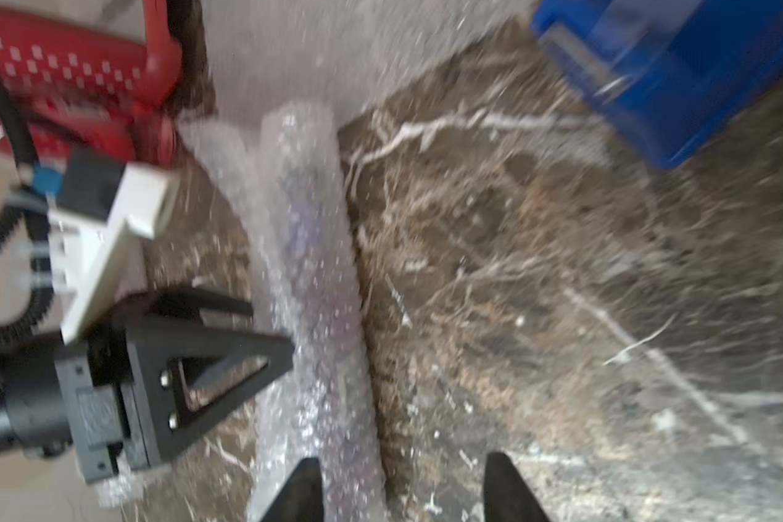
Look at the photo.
How far does the hand have to reach forward to get level with the bubble wrap at x=279, y=177? Roughly is fine.
The bubble wrap at x=279, y=177 lies ahead of the gripper tips, along the gripper axis, by 18cm.

How much left-right adjustment before the fingers are lined up with the bubble wrap at x=279, y=177? Roughly is fine.
The left-right offset of the bubble wrap at x=279, y=177 with respect to the end effector is 8cm to the left.

